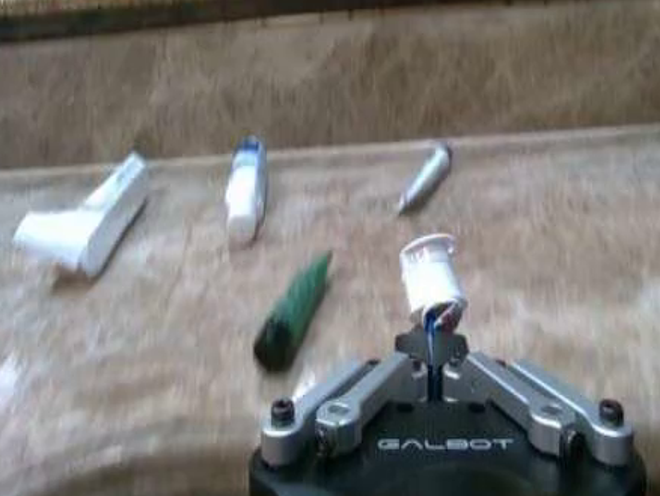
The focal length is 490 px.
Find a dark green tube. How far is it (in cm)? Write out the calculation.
Position in the image: (281, 336)
Edges: (278, 301), (311, 317)
Size in the image = sqrt((311 - 278)^2 + (317 - 301)^2) = 37 px
True size ≈ 2.6 cm
Distance from the camera = focal length * true size / size in the image = 490 * 2.6 / 37 = 34.4 cm
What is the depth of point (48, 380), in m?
0.349
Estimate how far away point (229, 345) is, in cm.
36.6
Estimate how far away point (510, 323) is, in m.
0.364
